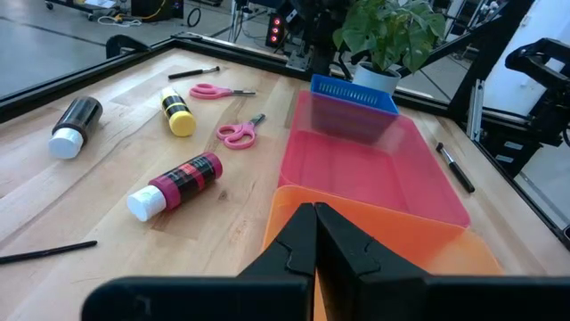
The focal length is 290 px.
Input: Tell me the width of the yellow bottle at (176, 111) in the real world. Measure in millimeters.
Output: 29 mm
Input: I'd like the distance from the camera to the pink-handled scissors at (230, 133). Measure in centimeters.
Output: 43.2 cm
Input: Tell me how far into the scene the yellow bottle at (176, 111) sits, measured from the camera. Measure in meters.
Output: 0.385 m
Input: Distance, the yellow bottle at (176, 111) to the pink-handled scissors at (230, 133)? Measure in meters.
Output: 0.082 m
